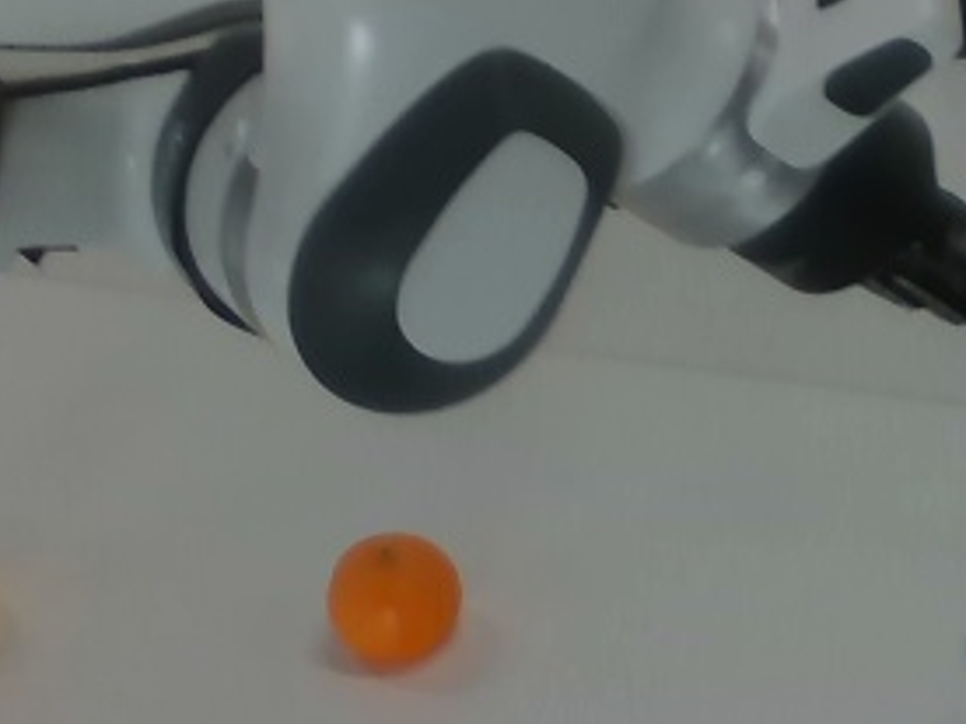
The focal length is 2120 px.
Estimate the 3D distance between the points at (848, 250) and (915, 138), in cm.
4.4
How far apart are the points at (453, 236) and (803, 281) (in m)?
0.167
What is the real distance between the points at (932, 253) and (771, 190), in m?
0.079
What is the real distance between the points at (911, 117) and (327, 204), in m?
0.221
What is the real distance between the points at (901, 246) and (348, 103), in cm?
20.9
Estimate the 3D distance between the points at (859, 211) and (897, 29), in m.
0.077
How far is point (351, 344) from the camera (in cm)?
59.7
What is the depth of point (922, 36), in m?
0.632
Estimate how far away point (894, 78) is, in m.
0.644
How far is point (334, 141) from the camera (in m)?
0.584
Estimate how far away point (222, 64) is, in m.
0.653
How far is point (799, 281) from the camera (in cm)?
71.8
